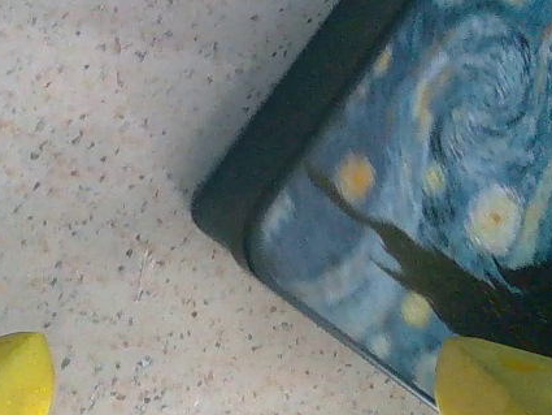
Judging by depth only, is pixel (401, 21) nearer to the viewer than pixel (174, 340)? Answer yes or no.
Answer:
yes
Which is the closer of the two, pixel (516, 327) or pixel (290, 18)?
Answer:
pixel (516, 327)
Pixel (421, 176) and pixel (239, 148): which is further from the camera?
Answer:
pixel (239, 148)
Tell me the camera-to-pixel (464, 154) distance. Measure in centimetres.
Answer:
around 16.3 cm
